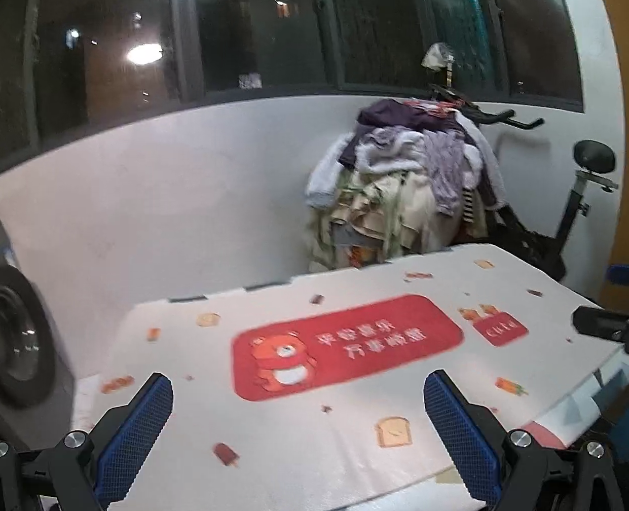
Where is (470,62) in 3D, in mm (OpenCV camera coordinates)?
(1028, -1279, 1567)

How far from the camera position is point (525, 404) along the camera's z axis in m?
0.315

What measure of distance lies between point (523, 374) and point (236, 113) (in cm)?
124.6

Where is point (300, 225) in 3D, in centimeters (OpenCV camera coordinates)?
(-6.2, -13.6, 142.6)

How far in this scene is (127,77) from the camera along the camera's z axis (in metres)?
1.023

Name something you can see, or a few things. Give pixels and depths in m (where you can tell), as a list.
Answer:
- exercise bike (571,220)
- printed table mat (347,353): 0.471 m

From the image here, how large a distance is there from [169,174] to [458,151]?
41.67 inches

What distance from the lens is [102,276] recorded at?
105.1cm

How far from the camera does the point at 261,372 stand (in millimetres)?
443

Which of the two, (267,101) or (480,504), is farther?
(267,101)

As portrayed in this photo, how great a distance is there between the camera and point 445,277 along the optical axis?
0.661m

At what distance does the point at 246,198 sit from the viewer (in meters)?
1.274

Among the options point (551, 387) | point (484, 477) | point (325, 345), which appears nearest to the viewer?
point (484, 477)

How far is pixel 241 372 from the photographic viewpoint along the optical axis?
0.445 m

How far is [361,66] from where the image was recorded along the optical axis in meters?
1.589

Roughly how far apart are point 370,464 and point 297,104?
1.319 meters

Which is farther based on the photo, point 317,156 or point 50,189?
point 317,156

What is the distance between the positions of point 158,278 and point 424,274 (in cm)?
102.6
